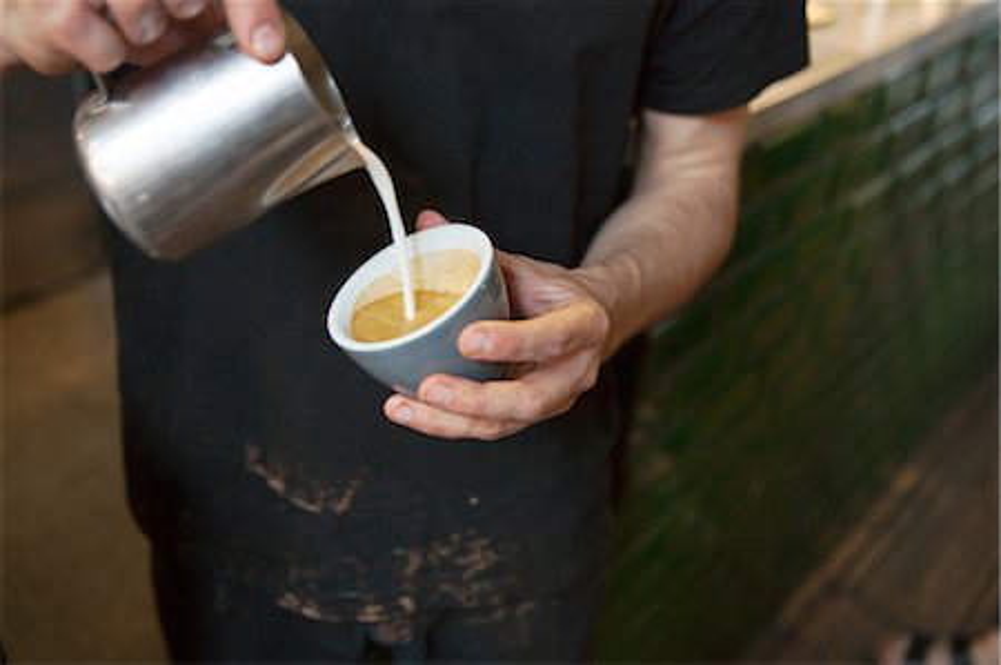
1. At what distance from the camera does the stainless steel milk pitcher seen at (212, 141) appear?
73.6 centimetres
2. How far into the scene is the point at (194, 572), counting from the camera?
107.1 centimetres
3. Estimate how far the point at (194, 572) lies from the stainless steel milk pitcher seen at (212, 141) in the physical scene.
42.0 centimetres
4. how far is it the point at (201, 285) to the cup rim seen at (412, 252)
19.4 centimetres
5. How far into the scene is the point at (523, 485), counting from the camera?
103.3 centimetres
